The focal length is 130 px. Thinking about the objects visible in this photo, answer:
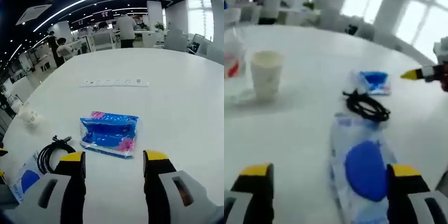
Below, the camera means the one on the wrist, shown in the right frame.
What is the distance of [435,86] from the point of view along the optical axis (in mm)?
999

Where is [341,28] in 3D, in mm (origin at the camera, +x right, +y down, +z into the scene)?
(136, -1608, 2189)

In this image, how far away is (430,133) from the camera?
0.361 metres

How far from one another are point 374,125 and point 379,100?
5.41 inches

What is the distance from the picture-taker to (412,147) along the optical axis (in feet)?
0.920

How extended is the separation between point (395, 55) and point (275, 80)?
137.9 centimetres

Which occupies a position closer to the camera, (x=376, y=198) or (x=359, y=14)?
(x=376, y=198)

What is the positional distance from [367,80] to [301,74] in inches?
7.65

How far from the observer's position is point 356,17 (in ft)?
7.819

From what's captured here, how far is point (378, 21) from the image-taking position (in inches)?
99.03

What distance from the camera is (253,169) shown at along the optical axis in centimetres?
7.9

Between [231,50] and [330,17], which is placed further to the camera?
[330,17]

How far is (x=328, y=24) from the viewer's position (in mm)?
2032

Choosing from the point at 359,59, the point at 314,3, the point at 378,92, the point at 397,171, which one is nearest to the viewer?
the point at 397,171

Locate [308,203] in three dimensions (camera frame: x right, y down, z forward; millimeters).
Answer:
(-34, 119, 138)

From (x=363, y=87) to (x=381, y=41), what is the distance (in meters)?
1.389

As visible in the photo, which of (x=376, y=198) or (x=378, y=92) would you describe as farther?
(x=378, y=92)

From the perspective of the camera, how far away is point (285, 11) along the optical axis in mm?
2060

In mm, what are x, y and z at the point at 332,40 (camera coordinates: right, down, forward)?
(-20, -461, 756)

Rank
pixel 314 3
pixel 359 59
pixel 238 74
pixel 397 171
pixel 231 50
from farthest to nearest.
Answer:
1. pixel 314 3
2. pixel 359 59
3. pixel 238 74
4. pixel 231 50
5. pixel 397 171

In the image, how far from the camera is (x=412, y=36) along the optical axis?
201.7 cm

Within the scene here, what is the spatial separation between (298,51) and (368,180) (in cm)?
48.1

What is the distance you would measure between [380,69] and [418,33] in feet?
7.641
